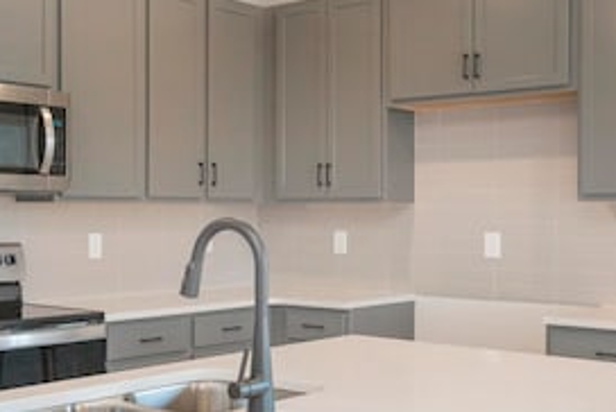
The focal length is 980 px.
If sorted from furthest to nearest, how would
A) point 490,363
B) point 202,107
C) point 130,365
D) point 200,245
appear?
point 202,107
point 130,365
point 490,363
point 200,245

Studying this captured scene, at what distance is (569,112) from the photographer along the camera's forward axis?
14.1 ft

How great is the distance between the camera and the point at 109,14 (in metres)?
4.11

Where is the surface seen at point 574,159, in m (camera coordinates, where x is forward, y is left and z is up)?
(4.30, -1.11, 0.19)

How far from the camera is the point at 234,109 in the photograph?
186 inches

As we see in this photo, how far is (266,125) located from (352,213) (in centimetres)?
62

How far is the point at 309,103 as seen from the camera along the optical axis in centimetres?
480

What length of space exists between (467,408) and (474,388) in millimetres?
220

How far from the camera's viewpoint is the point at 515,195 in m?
4.48

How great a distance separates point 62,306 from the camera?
157 inches

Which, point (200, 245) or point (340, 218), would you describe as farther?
point (340, 218)

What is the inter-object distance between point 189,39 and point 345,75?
0.75m

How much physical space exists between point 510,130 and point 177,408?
2688mm

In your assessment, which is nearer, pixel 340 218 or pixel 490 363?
pixel 490 363

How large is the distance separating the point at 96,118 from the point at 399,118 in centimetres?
145

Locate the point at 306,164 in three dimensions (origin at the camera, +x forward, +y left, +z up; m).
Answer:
(4.80, 0.01, 0.20)

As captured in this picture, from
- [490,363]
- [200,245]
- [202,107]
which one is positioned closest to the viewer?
[200,245]

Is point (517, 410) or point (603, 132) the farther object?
point (603, 132)

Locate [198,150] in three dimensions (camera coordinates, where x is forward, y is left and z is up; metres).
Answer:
(4.53, 0.51, 0.26)

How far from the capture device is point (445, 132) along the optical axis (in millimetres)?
4711

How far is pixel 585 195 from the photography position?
12.9 feet

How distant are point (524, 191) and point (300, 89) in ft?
3.85

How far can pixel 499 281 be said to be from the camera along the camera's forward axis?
451cm
